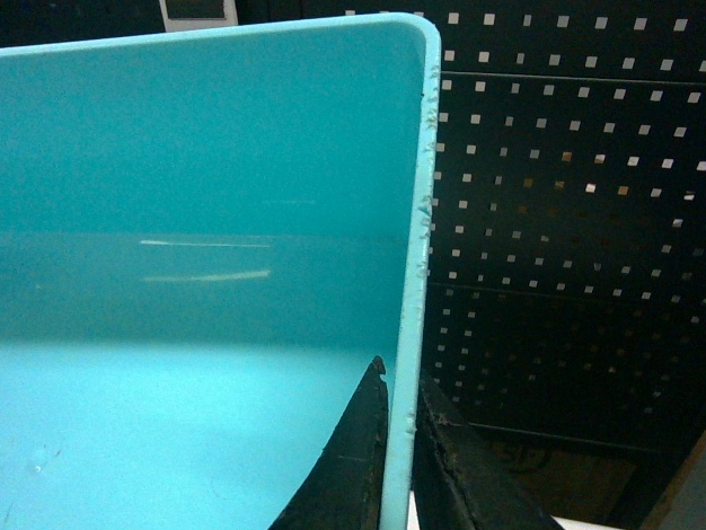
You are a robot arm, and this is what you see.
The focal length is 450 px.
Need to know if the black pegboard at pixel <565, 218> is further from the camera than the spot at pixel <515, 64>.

yes

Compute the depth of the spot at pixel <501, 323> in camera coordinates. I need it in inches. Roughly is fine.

25 inches

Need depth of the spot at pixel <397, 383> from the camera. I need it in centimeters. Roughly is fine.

7 centimeters

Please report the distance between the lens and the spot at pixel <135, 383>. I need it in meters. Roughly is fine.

0.19 meters

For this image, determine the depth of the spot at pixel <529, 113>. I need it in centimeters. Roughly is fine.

49 centimeters

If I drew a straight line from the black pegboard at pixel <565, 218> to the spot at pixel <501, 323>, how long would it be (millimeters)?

174 millimeters

